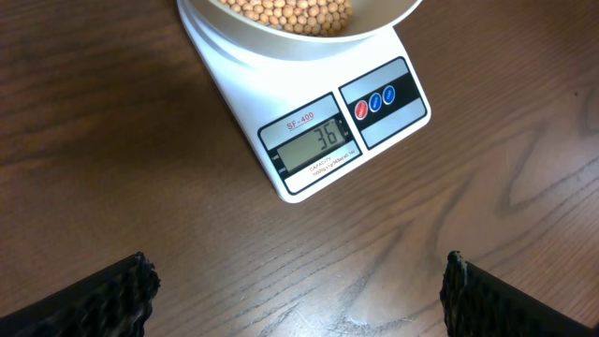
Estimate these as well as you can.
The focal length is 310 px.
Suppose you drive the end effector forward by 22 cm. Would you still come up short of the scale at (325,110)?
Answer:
no
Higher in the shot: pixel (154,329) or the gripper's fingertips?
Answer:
the gripper's fingertips
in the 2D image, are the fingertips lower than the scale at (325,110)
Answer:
yes
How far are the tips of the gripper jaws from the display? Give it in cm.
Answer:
14.8 cm
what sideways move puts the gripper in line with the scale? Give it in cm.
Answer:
right: 1.8 cm
